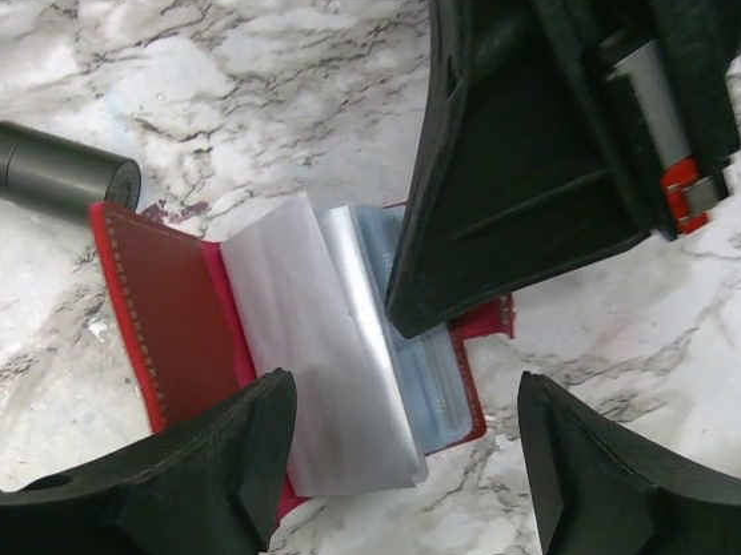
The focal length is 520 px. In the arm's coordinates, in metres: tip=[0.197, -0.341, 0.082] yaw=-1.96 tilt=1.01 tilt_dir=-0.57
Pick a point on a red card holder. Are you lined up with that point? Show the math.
Red card holder: pixel (165, 274)
Going straight down, the gripper lands at: (393, 385)
Offset right in the image ≈ -0.066 m
Offset up in the image ≈ 0.030 m
Image right, in the arm's axes = (cos(yaw), sin(yaw)) = (cos(-1.96), sin(-1.96)) = (-0.379, -0.925)
Image up, in the arm's axes = (-sin(yaw), cos(yaw)) = (0.925, -0.379)
Move = offset right * image right + offset up * image up = -0.066 * (-0.379, -0.925) + 0.030 * (0.925, -0.379) = (0.053, 0.050) m
Target = tip + move = (0.197, -0.341) + (0.053, 0.050) = (0.250, -0.291) m
Length of the move = sqrt(0.053^2 + 0.050^2) = 0.073 m
Lined up (within 0.02 m)? 0.073 >= 0.02, so no
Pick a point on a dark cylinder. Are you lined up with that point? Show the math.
Dark cylinder: pixel (56, 175)
Going straight down, the gripper lands at: (393, 385)
Offset right in the image ≈ -0.106 m
Offset up in the image ≈ 0.067 m
Image right, in the arm's axes = (cos(yaw), sin(yaw)) = (cos(-1.96), sin(-1.96)) = (-0.379, -0.925)
Image up, in the arm's axes = (-sin(yaw), cos(yaw)) = (0.925, -0.379)
Move = offset right * image right + offset up * image up = -0.106 * (-0.379, -0.925) + 0.067 * (0.925, -0.379) = (0.102, 0.073) m
Target = tip + move = (0.197, -0.341) + (0.102, 0.073) = (0.299, -0.268) m
Length of the move = sqrt(0.102^2 + 0.073^2) = 0.125 m
Lined up (within 0.02 m)? 0.125 >= 0.02, so no
